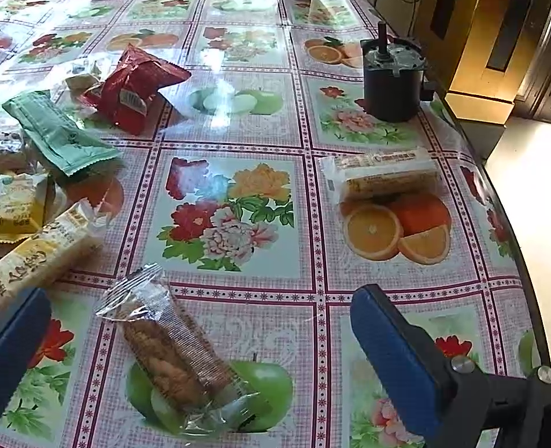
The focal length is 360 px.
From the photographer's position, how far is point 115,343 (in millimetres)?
177

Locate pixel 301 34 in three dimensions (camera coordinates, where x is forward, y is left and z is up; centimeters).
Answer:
(41.1, -4.3, 23.8)

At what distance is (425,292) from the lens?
21.8cm

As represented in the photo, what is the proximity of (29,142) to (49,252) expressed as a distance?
118mm

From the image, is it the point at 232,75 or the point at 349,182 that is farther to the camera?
the point at 232,75

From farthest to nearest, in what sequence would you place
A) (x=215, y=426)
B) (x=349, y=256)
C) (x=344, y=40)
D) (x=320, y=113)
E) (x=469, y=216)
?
1. (x=344, y=40)
2. (x=320, y=113)
3. (x=469, y=216)
4. (x=349, y=256)
5. (x=215, y=426)

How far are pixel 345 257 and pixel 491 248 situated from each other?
0.12m

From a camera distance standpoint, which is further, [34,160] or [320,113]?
[320,113]

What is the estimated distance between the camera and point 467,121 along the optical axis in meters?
1.30

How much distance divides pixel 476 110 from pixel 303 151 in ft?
4.42

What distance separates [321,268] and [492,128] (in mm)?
1500

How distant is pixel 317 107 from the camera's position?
0.32 m

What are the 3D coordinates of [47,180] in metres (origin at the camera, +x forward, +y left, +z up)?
(0.224, 0.168, 0.030)

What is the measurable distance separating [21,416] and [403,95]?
1.198ft

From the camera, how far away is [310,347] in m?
0.19

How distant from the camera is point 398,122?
1.026 feet

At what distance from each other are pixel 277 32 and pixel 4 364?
44.3 cm

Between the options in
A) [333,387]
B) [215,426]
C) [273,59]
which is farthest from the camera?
[273,59]

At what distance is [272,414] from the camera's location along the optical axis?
16.7cm

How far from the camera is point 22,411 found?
139 millimetres

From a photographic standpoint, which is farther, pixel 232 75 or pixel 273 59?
pixel 273 59

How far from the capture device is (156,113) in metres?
0.29

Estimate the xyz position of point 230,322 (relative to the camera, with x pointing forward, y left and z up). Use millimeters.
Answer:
(195, 23, -56)
